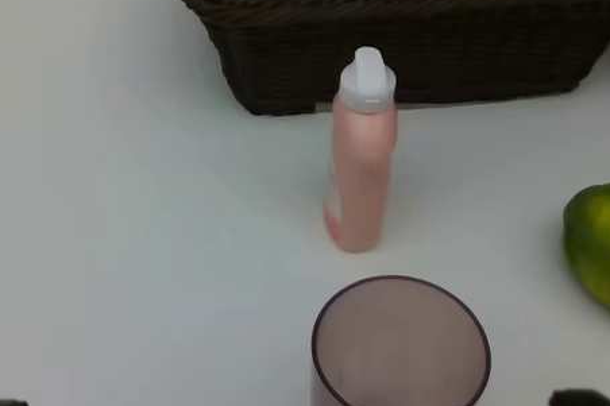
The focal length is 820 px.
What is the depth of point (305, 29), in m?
0.472
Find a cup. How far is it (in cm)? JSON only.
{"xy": [400, 351], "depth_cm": 36.9}
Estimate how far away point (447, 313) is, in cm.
33.5
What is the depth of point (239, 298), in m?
0.449
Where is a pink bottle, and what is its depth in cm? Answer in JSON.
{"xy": [363, 105], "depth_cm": 40.5}
